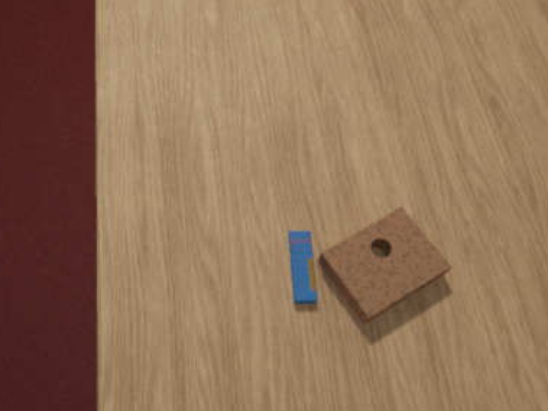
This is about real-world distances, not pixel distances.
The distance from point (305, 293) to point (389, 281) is 5.8 cm.
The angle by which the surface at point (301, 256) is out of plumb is 90°.
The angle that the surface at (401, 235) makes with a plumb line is 90°.
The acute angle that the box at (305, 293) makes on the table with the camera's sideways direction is 86°.
